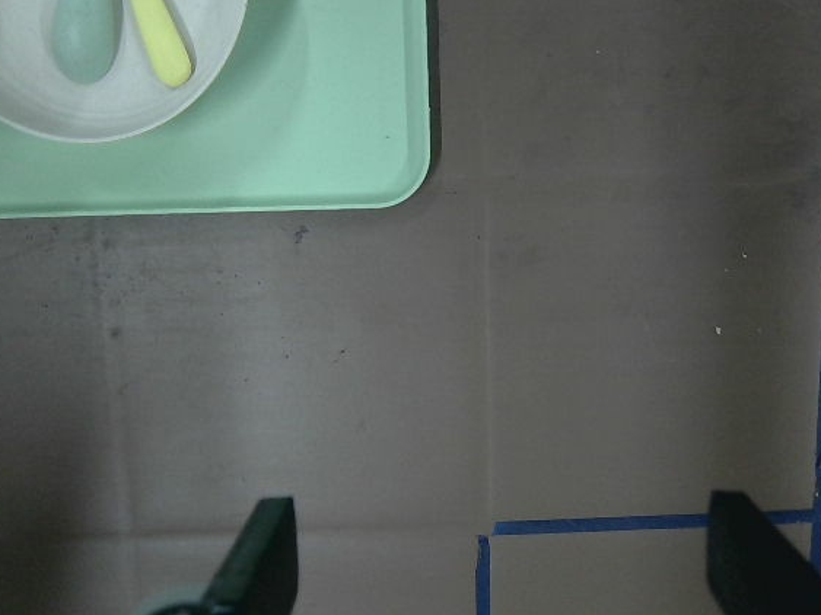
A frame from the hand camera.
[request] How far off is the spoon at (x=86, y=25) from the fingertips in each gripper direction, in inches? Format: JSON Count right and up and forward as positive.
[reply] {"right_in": -9.4, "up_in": 7.0, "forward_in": 11.1}
